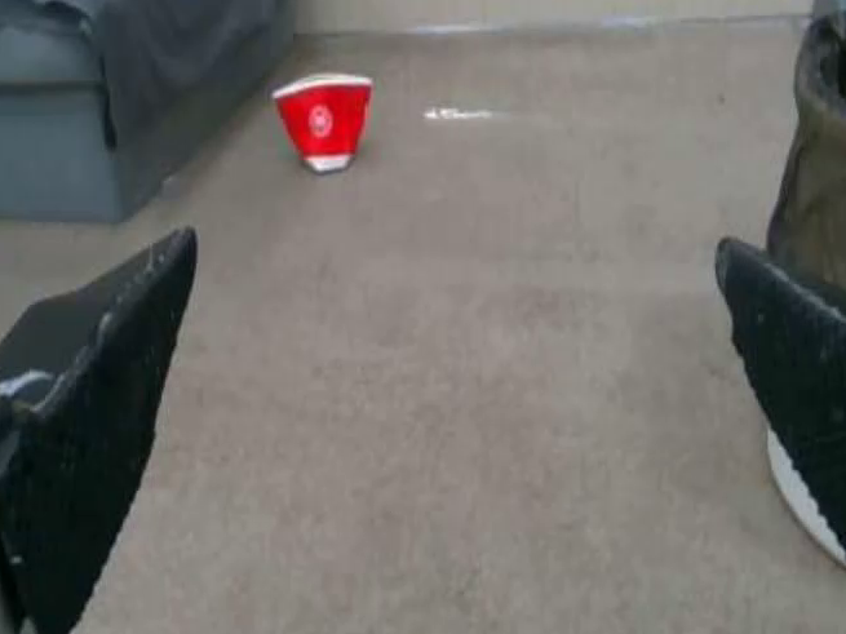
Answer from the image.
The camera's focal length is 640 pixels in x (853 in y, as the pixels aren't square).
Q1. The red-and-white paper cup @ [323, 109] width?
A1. 126 mm.

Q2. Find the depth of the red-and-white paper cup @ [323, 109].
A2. 974 mm.

